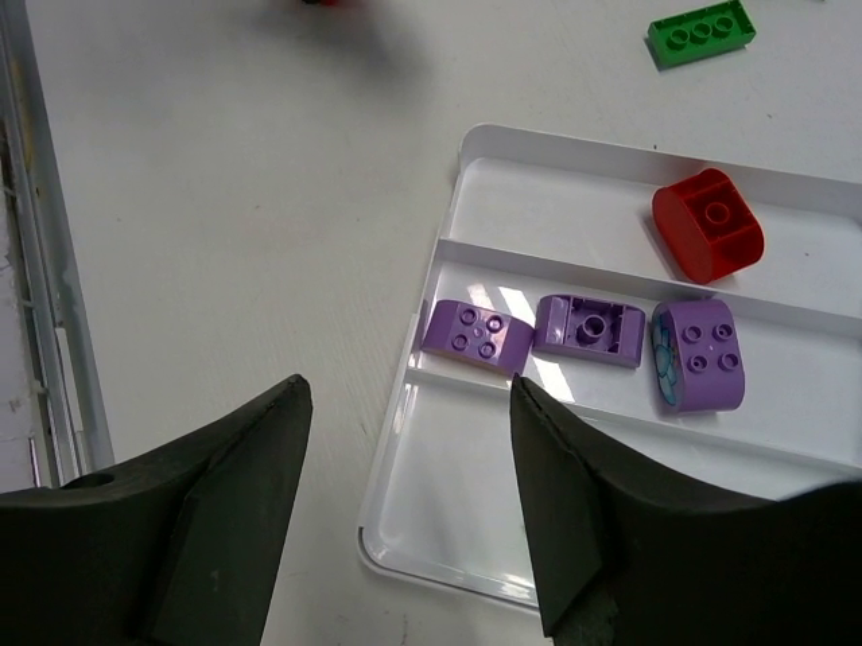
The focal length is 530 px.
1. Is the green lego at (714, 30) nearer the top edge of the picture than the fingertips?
Yes.
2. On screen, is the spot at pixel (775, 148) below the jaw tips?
No.
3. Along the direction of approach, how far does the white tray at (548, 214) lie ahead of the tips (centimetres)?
Roughly 19.7 cm.
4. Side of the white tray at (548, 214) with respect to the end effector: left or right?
Right.
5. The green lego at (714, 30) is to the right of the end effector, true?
Yes.
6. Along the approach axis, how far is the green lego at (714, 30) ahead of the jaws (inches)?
Roughly 12.3 in.
